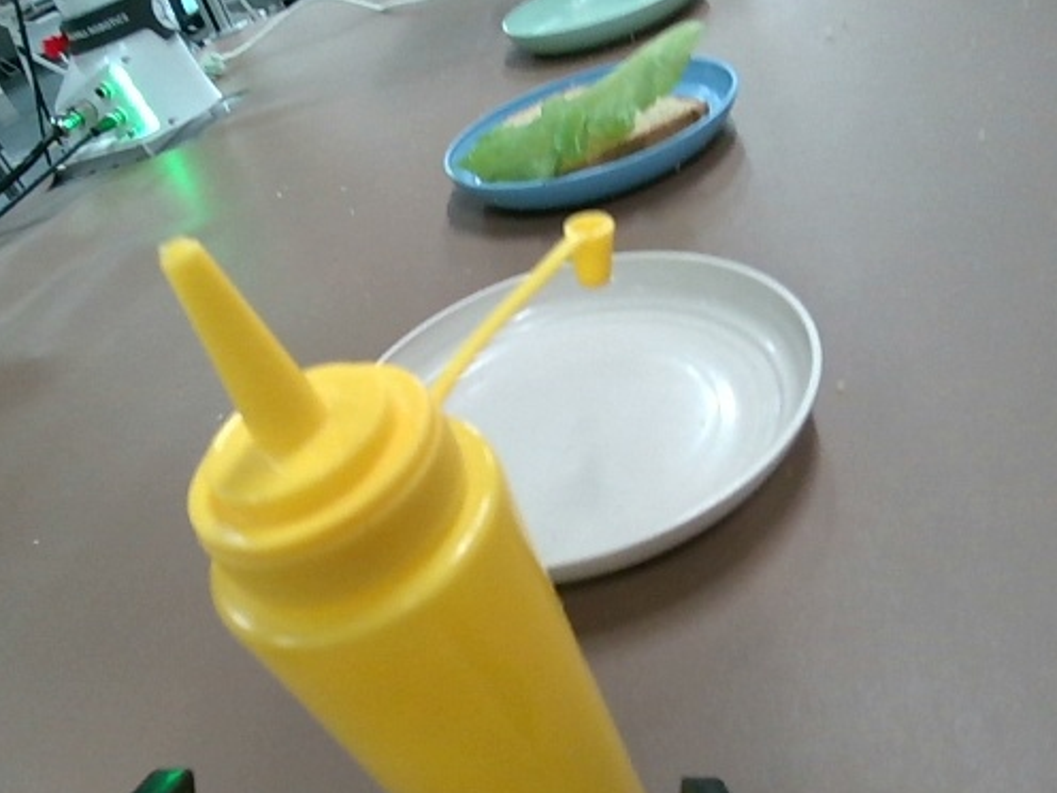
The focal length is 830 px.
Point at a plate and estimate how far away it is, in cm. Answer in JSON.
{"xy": [644, 399], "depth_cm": 33.5}
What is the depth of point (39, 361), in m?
0.589
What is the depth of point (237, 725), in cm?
28.0
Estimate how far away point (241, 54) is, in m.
1.324
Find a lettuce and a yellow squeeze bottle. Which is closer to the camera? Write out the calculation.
Lettuce: at (587, 118), depth ≈ 48.3 cm
Yellow squeeze bottle: at (378, 576), depth ≈ 10.6 cm
Comparison: 10.6 < 48.3
Closer to the camera: yellow squeeze bottle
